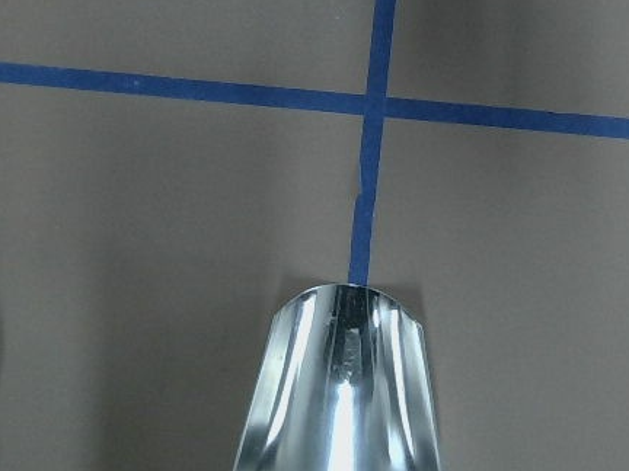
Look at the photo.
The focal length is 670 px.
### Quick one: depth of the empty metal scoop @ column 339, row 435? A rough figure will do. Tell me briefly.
Somewhere near 321 millimetres.

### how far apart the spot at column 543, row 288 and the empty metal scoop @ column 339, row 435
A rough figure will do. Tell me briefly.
The distance is about 123 millimetres.

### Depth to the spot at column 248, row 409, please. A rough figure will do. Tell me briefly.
I'd estimate 347 millimetres.

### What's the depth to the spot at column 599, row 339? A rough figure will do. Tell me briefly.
332 millimetres, roughly.

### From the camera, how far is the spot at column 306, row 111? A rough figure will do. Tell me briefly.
333 millimetres from the camera.

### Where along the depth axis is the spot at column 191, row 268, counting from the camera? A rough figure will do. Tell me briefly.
It's 344 millimetres away.

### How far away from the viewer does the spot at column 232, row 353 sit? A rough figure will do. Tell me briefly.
346 millimetres.

